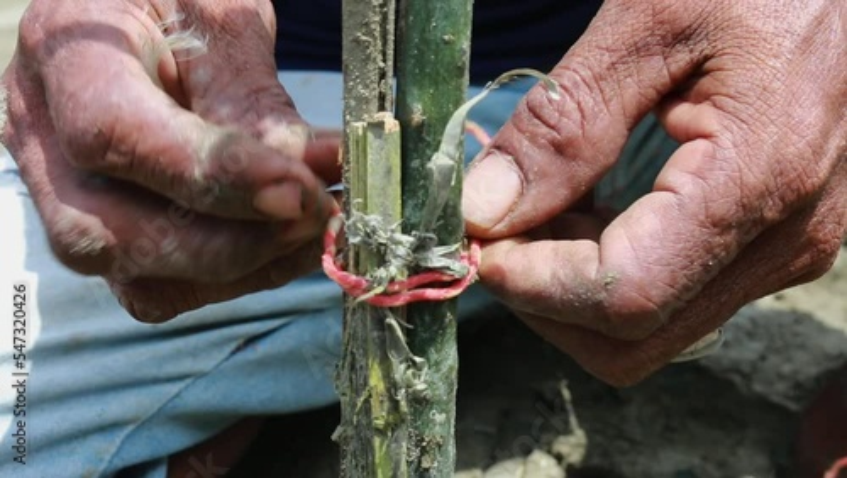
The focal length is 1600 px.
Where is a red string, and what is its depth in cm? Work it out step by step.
Pixel: (417, 280)
Opposite edges: (329, 277), (478, 250)
Size in the image = √((478 − 329)² + (277 − 250)²) = 151 px
True size ≈ 3.2 cm
Distance from the camera = focal length × true size / size in the image = 1600 × 3.2 / 151 = 33.9 cm
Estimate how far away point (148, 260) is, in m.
0.349
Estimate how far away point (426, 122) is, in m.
0.337
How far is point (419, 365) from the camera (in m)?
0.349
